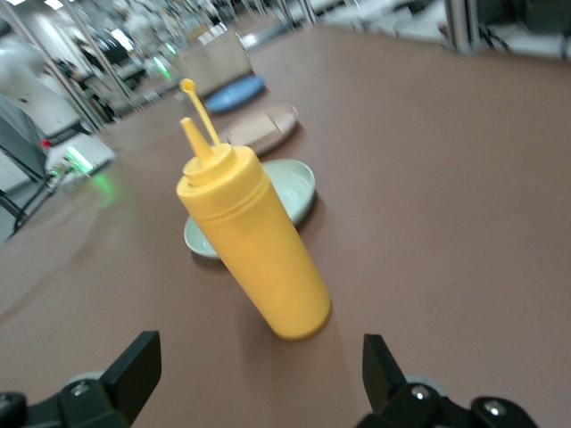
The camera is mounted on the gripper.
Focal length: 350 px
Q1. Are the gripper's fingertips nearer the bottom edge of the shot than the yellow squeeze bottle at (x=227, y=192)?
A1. Yes

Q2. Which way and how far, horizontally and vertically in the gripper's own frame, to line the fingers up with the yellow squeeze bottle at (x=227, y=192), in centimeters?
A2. left by 2.4, up by 6.8

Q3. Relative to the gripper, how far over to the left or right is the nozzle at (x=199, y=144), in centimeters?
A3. left by 4.2

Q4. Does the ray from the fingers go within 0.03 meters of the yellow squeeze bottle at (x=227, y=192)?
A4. No

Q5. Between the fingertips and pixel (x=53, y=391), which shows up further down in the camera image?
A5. Pixel (x=53, y=391)

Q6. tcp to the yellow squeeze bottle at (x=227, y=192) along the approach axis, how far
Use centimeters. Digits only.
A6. 4.7

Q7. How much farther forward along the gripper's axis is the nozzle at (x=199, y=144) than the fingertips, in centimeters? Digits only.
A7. 5.5

